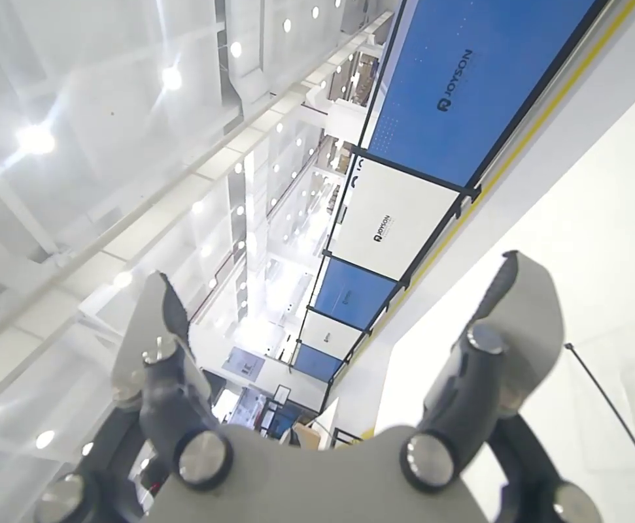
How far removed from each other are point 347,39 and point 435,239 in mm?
5604

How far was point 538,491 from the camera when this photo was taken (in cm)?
6.6

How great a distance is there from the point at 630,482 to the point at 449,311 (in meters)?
0.408

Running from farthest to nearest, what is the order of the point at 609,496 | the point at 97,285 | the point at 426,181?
the point at 97,285, the point at 426,181, the point at 609,496

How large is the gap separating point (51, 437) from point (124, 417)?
17.525ft

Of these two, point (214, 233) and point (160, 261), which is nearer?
point (160, 261)

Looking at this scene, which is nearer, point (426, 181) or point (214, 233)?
point (426, 181)

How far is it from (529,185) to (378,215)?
125.0 centimetres

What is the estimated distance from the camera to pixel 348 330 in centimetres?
400.2

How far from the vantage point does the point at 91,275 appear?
331.2 centimetres

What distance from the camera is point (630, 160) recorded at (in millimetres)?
287

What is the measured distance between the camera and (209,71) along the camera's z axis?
4.090 m

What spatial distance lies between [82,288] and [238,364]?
2740 mm

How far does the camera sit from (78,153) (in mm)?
3214

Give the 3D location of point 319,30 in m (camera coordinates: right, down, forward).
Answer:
(0.063, -4.408, 5.377)

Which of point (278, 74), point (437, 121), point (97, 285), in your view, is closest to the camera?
point (437, 121)

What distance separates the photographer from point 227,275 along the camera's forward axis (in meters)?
5.933

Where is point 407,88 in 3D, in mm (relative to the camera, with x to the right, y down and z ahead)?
(600, -1149, 1833)

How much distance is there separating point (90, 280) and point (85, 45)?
228.0 cm

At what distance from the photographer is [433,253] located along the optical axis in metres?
2.798

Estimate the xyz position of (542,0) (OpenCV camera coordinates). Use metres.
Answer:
(0.979, -1.132, 1.141)

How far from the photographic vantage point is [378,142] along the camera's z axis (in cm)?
216.7

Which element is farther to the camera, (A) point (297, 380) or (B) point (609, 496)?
(A) point (297, 380)
